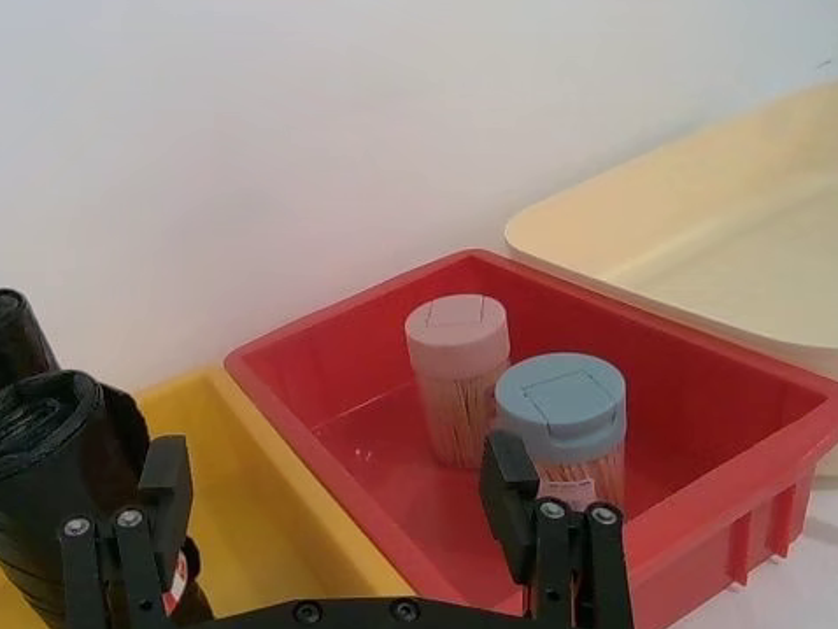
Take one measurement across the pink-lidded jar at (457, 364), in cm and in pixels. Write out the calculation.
Actual span ≈ 8.6 cm
Edges: (457, 295), (457, 465)
Span in the image = 465 - 295 = 170 px
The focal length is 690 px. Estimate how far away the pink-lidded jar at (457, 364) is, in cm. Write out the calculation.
Distance from the camera = focal length × actual span / span in the image = 690 × 8.6 / 170 = 34.9 cm
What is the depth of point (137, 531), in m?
0.147
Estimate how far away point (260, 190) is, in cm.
41.1
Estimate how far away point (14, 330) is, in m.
0.234
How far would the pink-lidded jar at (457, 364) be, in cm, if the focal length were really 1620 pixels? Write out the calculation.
Distance from the camera = focal length × actual span / span in the image = 1620 × 8.6 / 170 = 82.0 cm
